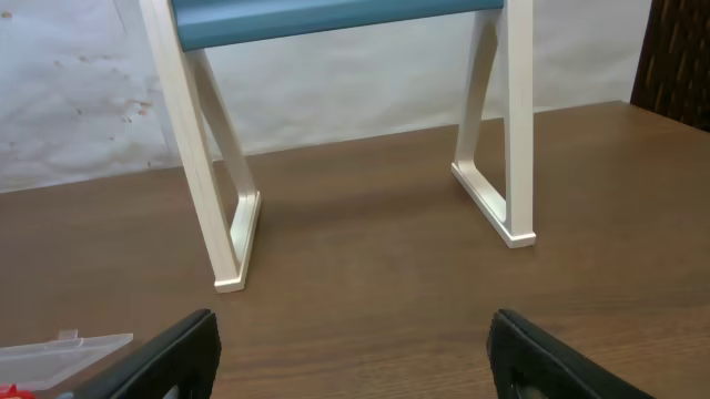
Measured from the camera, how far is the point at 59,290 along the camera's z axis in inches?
14.63

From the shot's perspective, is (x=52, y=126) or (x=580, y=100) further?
(x=580, y=100)

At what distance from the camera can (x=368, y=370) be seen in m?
0.259

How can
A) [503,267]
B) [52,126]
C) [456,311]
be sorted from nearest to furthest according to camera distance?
[456,311] → [503,267] → [52,126]

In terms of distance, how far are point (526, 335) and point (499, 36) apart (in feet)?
0.897

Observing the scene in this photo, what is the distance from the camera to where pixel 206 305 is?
0.331m

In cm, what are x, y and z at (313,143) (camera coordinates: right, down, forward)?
(-6.7, -10.0, 61.5)

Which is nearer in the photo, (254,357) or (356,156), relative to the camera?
(254,357)

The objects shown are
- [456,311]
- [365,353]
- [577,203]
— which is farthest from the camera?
[577,203]

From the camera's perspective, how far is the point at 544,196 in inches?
16.28

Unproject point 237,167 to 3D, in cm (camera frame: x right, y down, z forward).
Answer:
(-13.5, -4.1, 42.6)

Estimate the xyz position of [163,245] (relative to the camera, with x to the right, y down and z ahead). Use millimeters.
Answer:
(-219, 50, 419)

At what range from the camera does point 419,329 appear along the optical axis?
0.928 ft

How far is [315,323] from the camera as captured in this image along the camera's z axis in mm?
300

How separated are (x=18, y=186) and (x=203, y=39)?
0.541 meters

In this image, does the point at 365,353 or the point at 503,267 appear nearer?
the point at 365,353

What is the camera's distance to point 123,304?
0.344 m

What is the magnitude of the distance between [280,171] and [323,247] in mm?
206

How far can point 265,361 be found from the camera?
0.274 meters

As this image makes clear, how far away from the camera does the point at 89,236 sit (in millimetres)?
454

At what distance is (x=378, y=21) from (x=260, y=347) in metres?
0.278

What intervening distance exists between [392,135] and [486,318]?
391mm

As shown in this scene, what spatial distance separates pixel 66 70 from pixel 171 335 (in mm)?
621
